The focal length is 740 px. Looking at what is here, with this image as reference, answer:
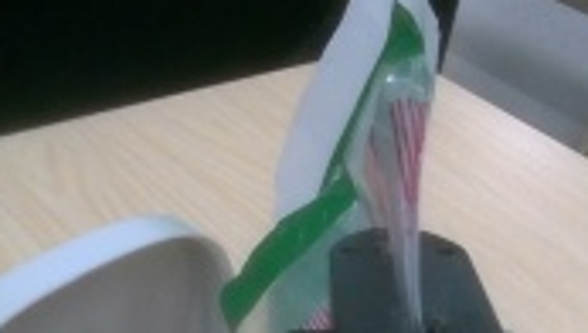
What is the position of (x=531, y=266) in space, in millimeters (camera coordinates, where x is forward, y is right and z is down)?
(437, 144, 61)

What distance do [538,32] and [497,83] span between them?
0.36m

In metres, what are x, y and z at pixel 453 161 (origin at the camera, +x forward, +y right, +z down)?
(0.531, 0.115, -0.003)

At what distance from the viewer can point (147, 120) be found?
539mm

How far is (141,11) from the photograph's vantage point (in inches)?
28.61

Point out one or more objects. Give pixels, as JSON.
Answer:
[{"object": "bag", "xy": [368, 120]}]

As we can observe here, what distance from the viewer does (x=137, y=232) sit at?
154 mm

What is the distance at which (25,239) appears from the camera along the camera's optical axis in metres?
0.42

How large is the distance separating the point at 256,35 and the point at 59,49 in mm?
231

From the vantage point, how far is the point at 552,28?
2.36 meters

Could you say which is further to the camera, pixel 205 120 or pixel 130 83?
pixel 130 83

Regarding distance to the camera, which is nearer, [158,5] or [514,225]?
[514,225]

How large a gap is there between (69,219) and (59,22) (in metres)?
0.30

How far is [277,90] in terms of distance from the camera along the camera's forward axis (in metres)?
0.59

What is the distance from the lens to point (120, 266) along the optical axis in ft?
0.49

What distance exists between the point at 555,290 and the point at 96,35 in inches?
18.88

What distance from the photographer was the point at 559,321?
0.40 metres
